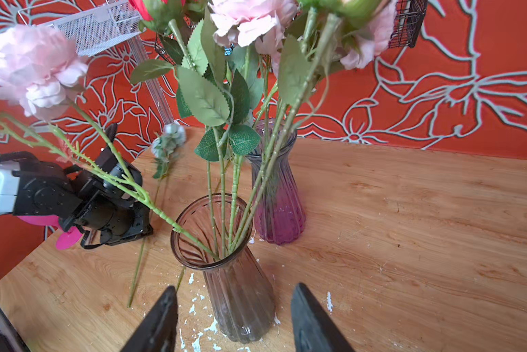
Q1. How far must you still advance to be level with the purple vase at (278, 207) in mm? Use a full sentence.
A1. The purple vase at (278, 207) lies ahead of the gripper tips, along the gripper axis, by 280 mm.

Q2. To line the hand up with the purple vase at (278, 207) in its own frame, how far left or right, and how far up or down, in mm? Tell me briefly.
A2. It's 74 mm to the right and 162 mm down.

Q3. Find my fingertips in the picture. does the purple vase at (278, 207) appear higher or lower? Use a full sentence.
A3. In the picture, the purple vase at (278, 207) appears higher than the fingertips.

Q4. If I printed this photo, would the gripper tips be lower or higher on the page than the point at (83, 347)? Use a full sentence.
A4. In the photo, the gripper tips appear higher than the point at (83, 347).

